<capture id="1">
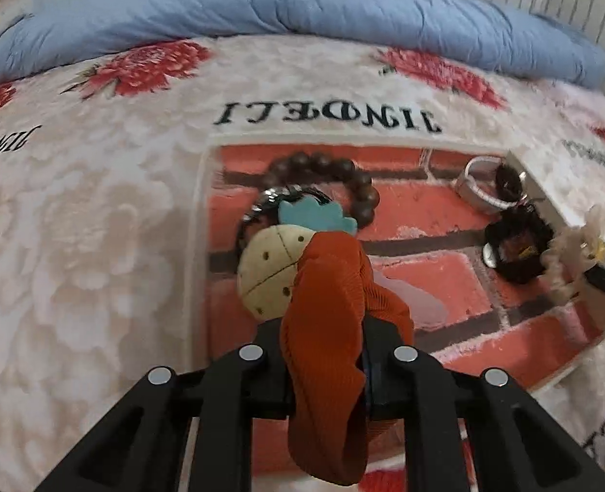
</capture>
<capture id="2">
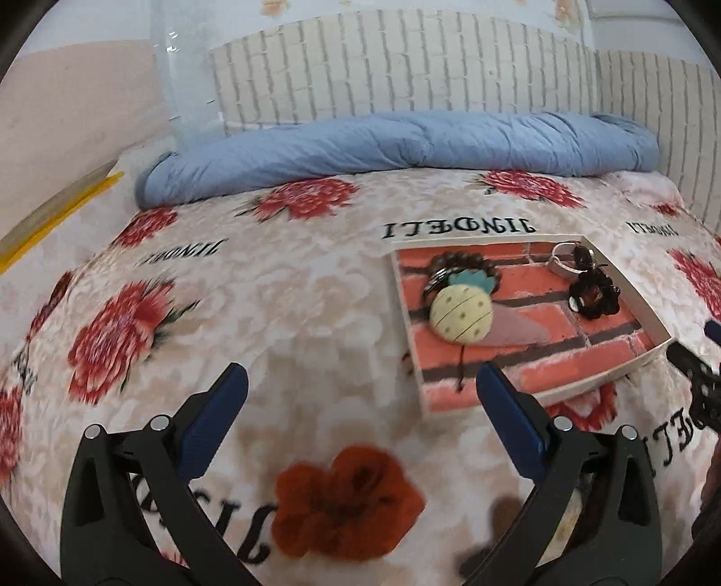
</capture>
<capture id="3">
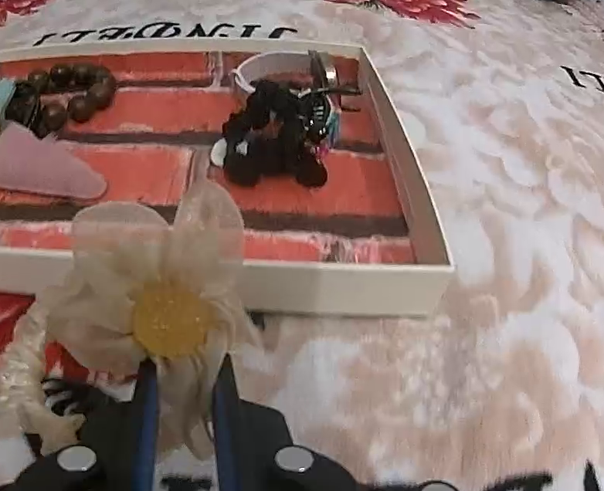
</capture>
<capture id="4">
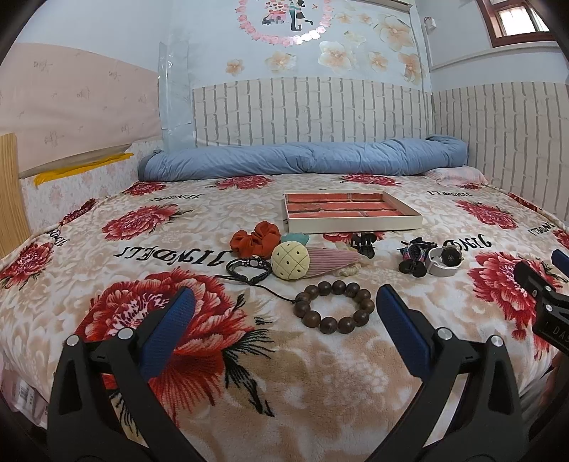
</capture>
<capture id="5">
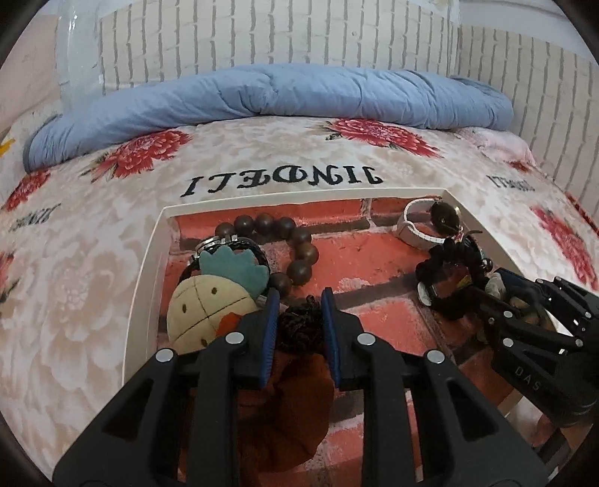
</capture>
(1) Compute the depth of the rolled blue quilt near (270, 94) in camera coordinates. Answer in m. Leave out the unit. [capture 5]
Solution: 0.510
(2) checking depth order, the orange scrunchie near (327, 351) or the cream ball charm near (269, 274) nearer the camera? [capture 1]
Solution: orange scrunchie
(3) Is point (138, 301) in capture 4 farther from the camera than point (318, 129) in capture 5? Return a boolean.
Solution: false
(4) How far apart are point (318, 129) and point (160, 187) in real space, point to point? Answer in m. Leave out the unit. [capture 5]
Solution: 0.359
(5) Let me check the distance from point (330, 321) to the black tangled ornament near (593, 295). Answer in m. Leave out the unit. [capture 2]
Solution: 0.319
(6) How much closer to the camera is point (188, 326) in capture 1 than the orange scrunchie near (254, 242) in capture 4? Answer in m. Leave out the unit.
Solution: 0.231
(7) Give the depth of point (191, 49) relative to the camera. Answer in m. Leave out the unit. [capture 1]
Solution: 0.451
